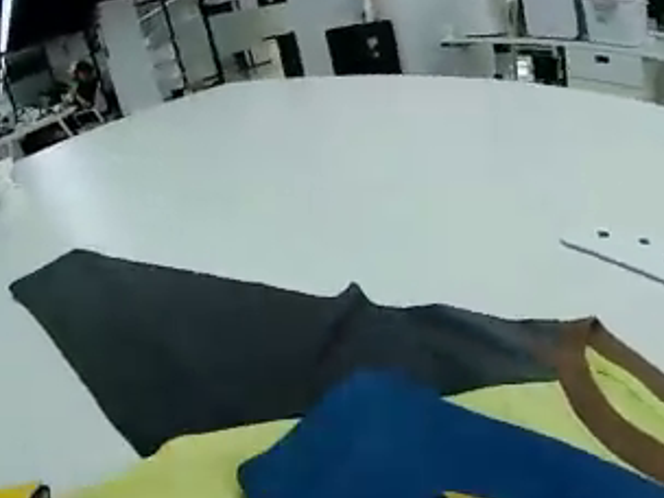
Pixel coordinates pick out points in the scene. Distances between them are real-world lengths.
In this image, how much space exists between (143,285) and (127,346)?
7.9 centimetres

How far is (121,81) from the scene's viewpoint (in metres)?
5.286

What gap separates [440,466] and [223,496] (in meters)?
0.085

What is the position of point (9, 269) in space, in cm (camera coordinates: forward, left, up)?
(41.3, 34.8, -1.8)

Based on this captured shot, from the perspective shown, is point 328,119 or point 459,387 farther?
point 328,119

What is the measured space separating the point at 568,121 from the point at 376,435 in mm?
579

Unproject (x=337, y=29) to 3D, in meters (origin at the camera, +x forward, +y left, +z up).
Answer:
(2.495, -0.082, 1.282)

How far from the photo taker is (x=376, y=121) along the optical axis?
68.2 centimetres

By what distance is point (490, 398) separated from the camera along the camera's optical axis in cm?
18.7

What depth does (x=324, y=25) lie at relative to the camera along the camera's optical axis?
279.3cm

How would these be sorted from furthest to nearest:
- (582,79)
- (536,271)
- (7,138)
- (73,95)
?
1. (73,95)
2. (7,138)
3. (582,79)
4. (536,271)

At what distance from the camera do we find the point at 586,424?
16.3 cm

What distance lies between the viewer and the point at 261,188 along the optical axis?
0.484 m

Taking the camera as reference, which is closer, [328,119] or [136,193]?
[136,193]

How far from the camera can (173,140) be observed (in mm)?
844

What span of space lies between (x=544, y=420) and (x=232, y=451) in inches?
5.24

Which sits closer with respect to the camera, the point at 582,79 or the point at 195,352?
the point at 195,352

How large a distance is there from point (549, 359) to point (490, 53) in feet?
9.325

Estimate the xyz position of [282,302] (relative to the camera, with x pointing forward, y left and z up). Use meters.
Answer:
(0.285, 0.030, -0.033)

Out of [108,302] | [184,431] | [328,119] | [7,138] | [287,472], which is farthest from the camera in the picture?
[7,138]

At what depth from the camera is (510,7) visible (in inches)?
81.47

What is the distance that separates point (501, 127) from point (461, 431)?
497 mm

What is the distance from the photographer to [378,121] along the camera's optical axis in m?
0.687
